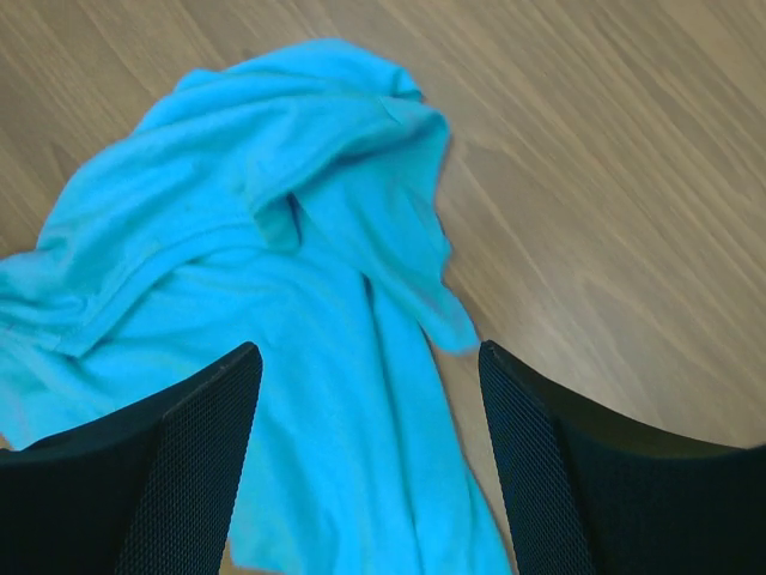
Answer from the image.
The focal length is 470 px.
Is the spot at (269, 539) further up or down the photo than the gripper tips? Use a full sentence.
In the photo, the spot at (269, 539) appears further down.
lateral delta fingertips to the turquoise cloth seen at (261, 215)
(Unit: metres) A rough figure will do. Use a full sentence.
For the fingers to line up with the turquoise cloth seen at (261, 215), the hand should shift 0.06 metres to the left.
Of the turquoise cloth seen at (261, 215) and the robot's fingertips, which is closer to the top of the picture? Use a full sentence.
The turquoise cloth seen at (261, 215) is closer to the top edge than the robot's fingertips.
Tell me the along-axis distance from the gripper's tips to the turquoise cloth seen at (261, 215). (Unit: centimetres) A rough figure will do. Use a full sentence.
The forward offset of the turquoise cloth seen at (261, 215) from the gripper's fingertips along the gripper's axis is 13 centimetres.
